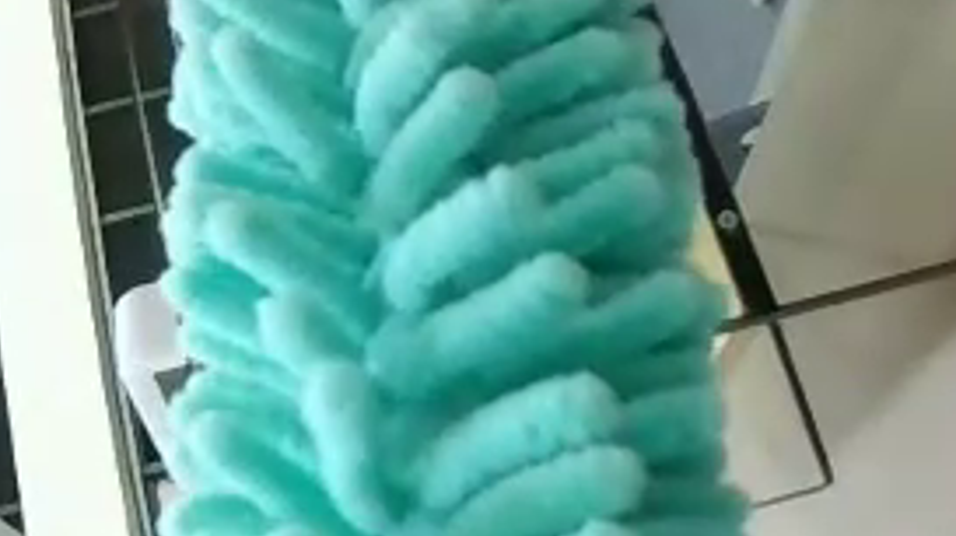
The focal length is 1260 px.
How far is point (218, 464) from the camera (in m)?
0.115
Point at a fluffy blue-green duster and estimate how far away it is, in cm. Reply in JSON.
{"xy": [460, 520], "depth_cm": 10.7}
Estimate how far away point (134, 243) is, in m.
5.851
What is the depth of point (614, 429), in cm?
10.7
